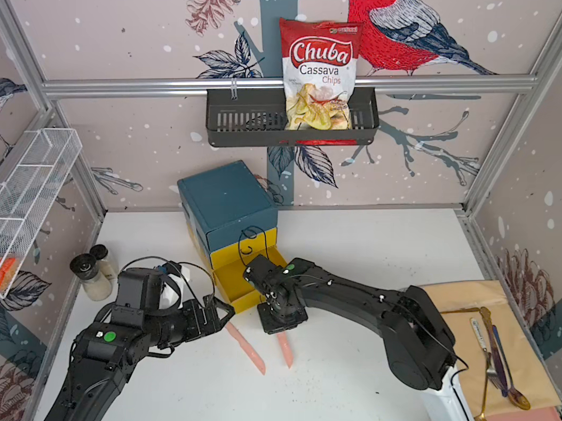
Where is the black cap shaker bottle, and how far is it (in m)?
(85, 266), 0.949 m
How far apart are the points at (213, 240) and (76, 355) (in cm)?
43.5
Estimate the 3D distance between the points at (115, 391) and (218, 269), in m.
0.508
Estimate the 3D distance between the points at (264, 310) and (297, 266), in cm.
18.9
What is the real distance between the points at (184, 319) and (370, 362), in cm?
48.1
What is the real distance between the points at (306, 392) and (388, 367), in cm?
32.8
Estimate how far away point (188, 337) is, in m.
0.662
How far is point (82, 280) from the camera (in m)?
0.961
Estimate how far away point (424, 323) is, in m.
0.592
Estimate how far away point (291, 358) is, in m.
0.898
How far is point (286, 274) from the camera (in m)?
0.710
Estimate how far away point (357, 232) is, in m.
1.170
